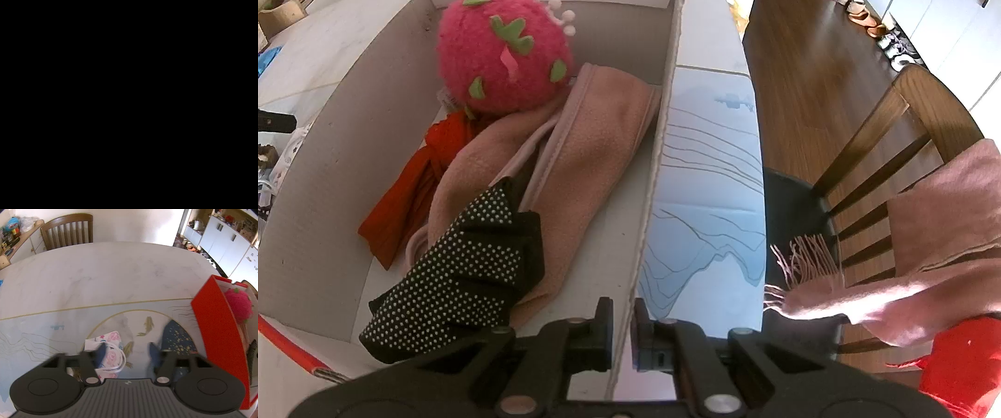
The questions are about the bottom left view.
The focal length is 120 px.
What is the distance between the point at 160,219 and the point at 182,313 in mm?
1191

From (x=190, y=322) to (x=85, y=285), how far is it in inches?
11.87

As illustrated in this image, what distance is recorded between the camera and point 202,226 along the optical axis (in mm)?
1837

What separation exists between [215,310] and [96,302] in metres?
0.281

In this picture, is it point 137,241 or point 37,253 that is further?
point 137,241

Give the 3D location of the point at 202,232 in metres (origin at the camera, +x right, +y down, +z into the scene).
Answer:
(1.726, -1.935, 1.872)

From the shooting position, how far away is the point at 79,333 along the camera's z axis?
250mm

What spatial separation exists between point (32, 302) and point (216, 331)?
1.596 feet

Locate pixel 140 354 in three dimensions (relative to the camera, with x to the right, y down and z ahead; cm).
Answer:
(2.6, 7.9, 24.0)

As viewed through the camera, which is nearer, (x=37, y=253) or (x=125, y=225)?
(x=37, y=253)

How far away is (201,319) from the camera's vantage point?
0.270 metres

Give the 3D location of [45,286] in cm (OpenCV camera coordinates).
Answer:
(-25.8, -9.2, 30.4)

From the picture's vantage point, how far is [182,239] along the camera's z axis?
2.418 metres

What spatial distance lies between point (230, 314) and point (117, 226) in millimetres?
1210

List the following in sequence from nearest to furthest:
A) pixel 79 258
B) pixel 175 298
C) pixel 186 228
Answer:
1. pixel 175 298
2. pixel 79 258
3. pixel 186 228

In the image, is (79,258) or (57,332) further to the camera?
(79,258)

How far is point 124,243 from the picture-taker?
444 mm

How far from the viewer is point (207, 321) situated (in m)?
0.243

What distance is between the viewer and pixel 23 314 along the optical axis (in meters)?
0.253

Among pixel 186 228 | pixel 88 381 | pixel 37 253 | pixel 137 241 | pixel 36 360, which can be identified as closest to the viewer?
pixel 88 381

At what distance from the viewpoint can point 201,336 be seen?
0.270m

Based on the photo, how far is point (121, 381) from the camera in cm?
6.6

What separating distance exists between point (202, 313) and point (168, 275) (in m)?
0.175
